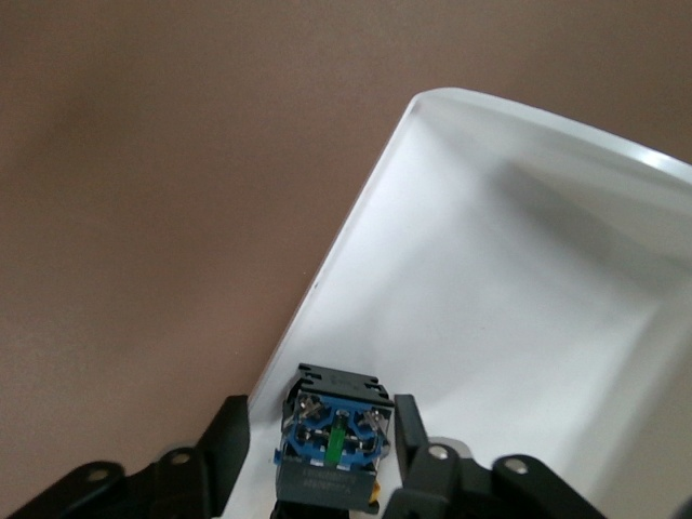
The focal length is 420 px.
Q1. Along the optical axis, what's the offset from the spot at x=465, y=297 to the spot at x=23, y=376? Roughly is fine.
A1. Roughly 176 mm

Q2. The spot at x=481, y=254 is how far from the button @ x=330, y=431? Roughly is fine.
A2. Roughly 94 mm

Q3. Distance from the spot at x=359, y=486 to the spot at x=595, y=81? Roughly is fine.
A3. Roughly 407 mm

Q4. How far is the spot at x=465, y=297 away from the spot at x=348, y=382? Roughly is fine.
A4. Roughly 61 mm

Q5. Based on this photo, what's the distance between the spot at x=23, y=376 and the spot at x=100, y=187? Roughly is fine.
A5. Roughly 176 mm

